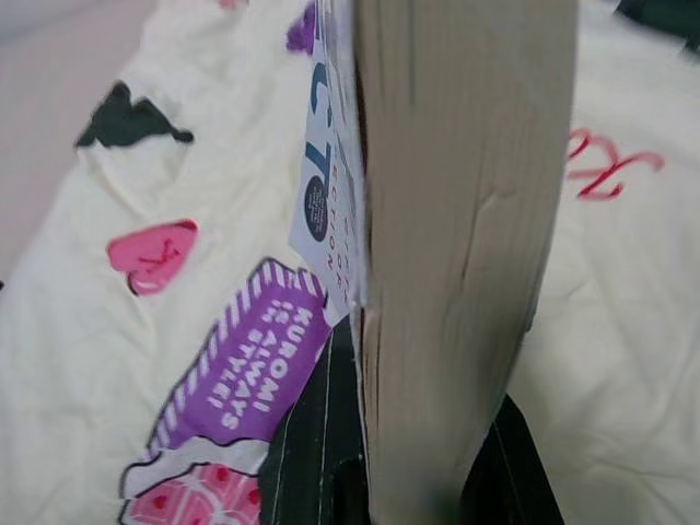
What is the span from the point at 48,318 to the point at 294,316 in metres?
0.199

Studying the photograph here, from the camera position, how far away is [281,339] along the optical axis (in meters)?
0.269

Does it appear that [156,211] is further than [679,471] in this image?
Yes

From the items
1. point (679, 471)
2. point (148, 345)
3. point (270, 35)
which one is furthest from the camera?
point (270, 35)

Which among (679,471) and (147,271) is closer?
(679,471)

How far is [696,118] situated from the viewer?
30.0 cm

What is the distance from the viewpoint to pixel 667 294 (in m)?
0.237

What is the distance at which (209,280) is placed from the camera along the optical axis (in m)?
0.322

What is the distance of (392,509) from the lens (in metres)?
0.063

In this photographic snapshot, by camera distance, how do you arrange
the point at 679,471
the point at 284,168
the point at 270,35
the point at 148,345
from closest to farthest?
the point at 679,471 → the point at 148,345 → the point at 284,168 → the point at 270,35

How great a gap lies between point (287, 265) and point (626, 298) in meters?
0.207

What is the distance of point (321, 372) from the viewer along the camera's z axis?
3.04 inches

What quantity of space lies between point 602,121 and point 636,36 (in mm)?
110

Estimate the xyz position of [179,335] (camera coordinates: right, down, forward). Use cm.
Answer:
(-11.4, 5.3, 29.4)

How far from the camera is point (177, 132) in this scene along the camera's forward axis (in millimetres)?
464

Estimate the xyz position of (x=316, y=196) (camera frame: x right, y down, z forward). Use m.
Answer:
(-0.013, -0.023, 0.172)

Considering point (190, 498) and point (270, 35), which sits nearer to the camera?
point (190, 498)

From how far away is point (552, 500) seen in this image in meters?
0.062

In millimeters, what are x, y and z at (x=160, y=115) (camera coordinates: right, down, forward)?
(-213, -158, 493)

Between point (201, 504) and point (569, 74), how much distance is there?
267 millimetres

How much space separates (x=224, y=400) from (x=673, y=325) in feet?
0.818

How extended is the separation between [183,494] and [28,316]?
198 millimetres

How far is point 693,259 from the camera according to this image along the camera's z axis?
244mm
